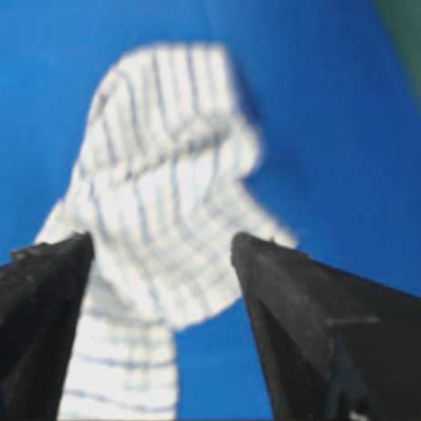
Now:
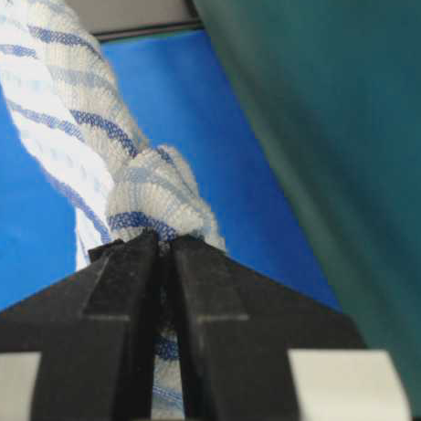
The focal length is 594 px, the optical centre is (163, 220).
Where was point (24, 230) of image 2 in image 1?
[60, 55]
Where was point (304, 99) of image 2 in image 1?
out of view
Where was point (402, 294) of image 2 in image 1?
out of view
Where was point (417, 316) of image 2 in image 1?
out of view
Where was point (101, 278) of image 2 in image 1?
on the gripper
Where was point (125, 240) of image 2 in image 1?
moved
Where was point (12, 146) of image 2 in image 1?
out of view
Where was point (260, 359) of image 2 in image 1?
on the gripper
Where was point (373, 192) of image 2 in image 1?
out of view
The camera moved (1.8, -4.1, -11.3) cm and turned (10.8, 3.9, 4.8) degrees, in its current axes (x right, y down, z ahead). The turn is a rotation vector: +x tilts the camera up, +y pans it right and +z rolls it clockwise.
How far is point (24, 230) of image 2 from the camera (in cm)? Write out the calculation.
Match in image 1: (60, 55)
Lens distortion: small
Without the rotation = (60, 55) rotated by (-10.8, -3.9, -4.8) degrees = (13, 180)
Shift in y = 180 − 230 = -50 px
Pixels from centre = 180 − 220 = -40 px
Depth = (focal length × move down − pixels from centre × move ahead) ÷ shift = (594 × (-4.1) − (-40) × (-11.3)) ÷ (-50) = (-2435.4 − 452) ÷ (-50) = -2887.4 ÷ (-50) = 57.7 cm
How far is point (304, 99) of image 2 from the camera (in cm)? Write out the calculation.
Match in image 1: out of view, so can't triangulate
Estimated depth ≈ 55.5 cm
